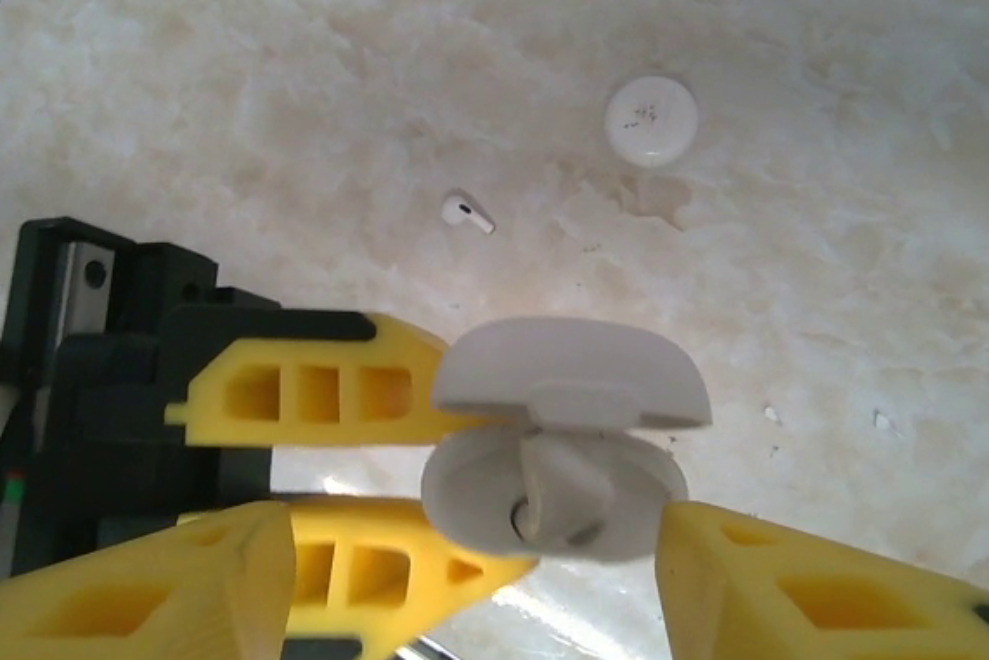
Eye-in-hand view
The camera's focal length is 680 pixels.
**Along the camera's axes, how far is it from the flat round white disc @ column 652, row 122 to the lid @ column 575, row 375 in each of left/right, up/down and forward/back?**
Left 8.0 centimeters, down 9.7 centimeters, back 25.8 centimeters

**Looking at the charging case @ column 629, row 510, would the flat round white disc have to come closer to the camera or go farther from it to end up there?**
Closer

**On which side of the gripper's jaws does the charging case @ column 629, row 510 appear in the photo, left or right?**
Right

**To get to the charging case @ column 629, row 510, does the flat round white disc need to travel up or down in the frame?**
Down

